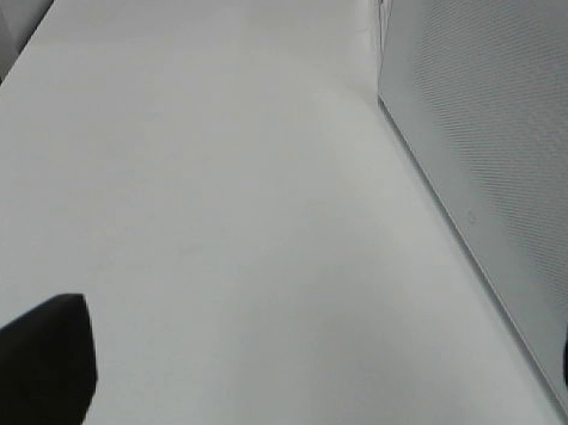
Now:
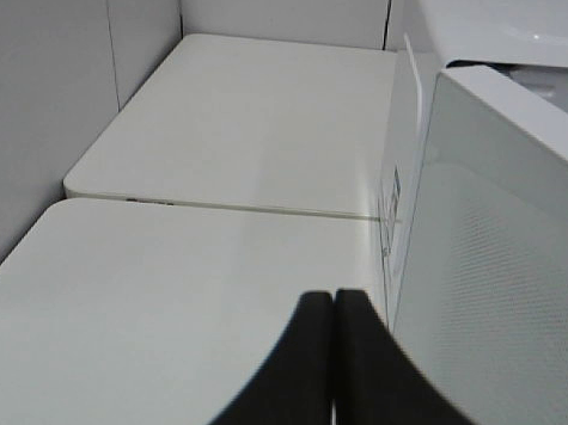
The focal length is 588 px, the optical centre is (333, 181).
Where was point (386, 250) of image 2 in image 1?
[382, 1]
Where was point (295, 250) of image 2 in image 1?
[303, 1]
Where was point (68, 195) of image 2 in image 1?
out of view
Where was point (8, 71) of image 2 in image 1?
out of view
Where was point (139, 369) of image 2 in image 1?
[180, 88]
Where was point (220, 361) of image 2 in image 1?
[245, 83]
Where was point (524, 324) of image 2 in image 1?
[477, 10]
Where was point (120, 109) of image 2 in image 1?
out of view
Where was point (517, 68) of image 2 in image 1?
out of view
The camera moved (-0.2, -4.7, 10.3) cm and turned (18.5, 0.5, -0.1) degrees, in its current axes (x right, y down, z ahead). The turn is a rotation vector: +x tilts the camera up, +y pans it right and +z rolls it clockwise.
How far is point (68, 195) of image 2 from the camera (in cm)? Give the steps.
Match in image 1: out of view, so can't triangulate
Estimated depth ≈ 63.8 cm
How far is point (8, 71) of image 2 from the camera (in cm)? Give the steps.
Match in image 1: out of view, so can't triangulate
Estimated depth ≈ 52.7 cm
